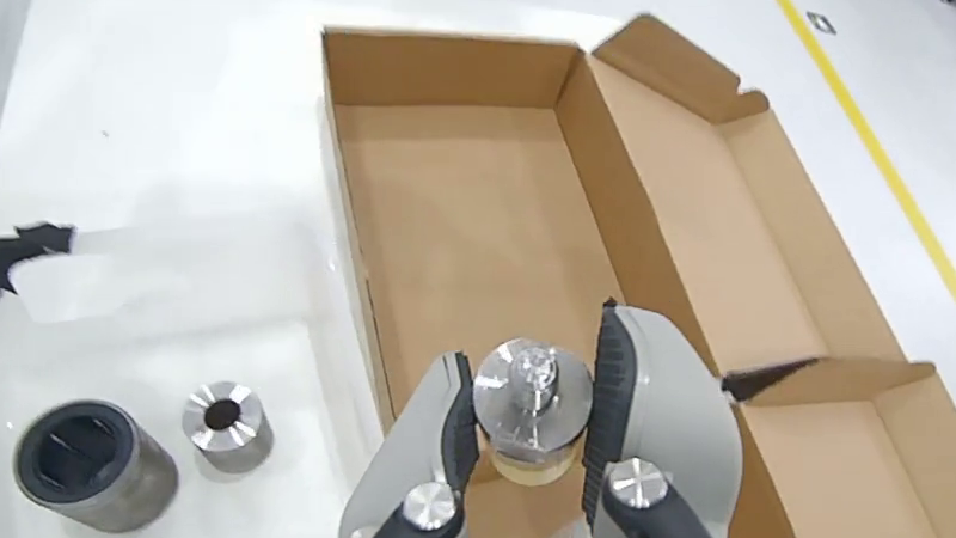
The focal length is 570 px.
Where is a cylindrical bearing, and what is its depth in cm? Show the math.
Location: (66, 451)
Edges: (73, 519), (123, 410)
Size in the image = sqrt((123 - 73)**2 + (519 - 410)**2) = 120 px
True size ~ 5.3 cm
Depth = focal length * true size / size in the image = 570 * 5.3 / 120 = 25.2 cm
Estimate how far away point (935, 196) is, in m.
1.733
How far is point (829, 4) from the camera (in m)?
2.085
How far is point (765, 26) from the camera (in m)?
1.852
